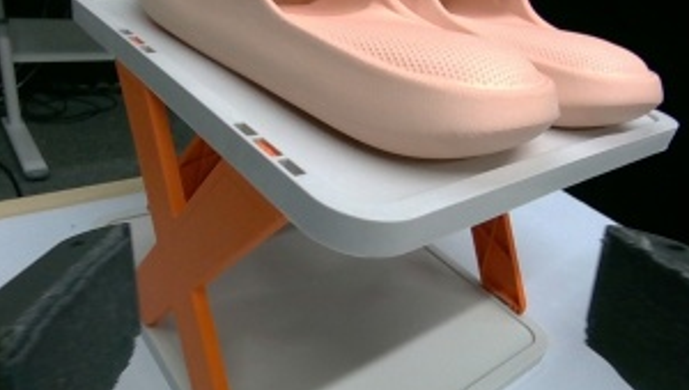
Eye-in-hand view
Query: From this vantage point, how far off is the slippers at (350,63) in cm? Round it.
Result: Roughly 17 centimetres from the viewpoint.
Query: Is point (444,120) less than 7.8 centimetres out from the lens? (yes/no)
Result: No
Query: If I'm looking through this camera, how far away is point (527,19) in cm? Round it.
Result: Depth: 30 centimetres.
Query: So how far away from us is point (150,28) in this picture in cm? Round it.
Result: The depth is 24 centimetres.
